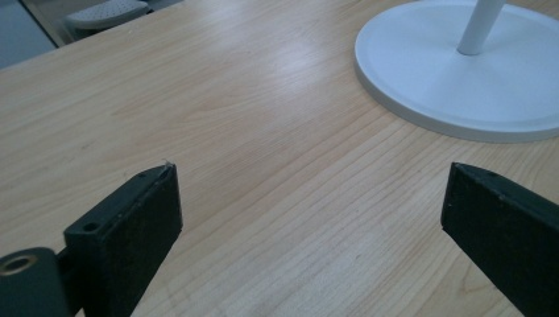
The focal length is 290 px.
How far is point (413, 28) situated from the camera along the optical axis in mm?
298

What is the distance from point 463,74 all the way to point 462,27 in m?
0.080

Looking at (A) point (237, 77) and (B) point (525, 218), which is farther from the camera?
(A) point (237, 77)

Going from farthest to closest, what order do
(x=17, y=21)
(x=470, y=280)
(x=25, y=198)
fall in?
1. (x=17, y=21)
2. (x=25, y=198)
3. (x=470, y=280)

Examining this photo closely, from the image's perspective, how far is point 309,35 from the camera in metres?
0.328

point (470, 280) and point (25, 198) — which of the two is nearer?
point (470, 280)

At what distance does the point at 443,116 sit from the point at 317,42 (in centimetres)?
16.1

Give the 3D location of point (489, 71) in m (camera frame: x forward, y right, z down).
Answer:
(0.250, 0.185, -0.076)

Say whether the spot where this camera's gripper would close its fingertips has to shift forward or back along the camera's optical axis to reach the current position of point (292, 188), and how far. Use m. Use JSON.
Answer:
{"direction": "forward", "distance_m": 0.093}

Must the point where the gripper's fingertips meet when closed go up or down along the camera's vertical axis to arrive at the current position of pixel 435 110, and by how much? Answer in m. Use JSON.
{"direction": "up", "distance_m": 0.046}

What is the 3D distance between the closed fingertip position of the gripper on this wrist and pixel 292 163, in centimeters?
10.7

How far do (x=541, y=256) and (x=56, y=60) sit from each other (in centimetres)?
46.8

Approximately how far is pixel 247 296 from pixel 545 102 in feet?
0.865

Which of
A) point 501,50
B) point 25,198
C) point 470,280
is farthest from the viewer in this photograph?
point 501,50

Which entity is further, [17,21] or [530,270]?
[17,21]

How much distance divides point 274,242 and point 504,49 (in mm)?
276

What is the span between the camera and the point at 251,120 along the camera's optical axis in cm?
25.4

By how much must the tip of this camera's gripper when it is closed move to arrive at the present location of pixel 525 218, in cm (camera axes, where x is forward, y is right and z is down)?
(-4.8, 4.7, 0.6)

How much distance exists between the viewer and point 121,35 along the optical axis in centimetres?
37.5

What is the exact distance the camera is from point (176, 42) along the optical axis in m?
0.347

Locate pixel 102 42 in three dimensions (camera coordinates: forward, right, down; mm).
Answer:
(368, -230, -150)

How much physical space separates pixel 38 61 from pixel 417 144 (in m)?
0.444

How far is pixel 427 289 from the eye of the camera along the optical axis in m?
0.158

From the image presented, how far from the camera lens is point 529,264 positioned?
0.216 ft

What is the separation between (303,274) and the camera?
6.70 inches

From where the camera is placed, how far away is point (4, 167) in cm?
25.0

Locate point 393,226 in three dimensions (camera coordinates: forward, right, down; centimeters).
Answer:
(18.3, 7.3, 4.3)
